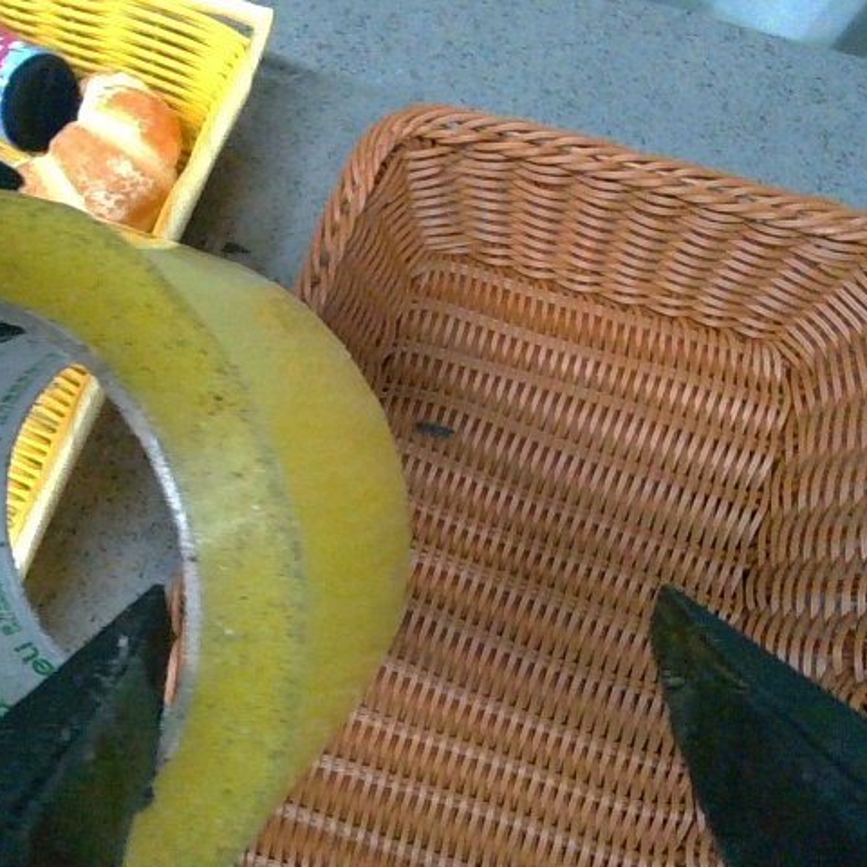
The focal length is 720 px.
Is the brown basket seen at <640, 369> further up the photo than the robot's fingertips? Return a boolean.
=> True.
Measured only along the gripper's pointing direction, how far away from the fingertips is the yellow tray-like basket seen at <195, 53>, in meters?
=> Close to 0.293 meters.
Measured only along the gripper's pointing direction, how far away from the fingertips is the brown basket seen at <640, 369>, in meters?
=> Close to 0.209 meters.
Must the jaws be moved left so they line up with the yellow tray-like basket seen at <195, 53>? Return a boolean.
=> true
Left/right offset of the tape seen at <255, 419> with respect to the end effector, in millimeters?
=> About 18 millimeters left.
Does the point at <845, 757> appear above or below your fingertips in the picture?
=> In the picture, the point at <845, 757> is below the fingertips.
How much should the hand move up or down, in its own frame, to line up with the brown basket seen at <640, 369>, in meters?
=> You'd move 0.058 meters down.
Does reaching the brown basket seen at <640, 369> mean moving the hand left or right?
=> Right, judging by the image.
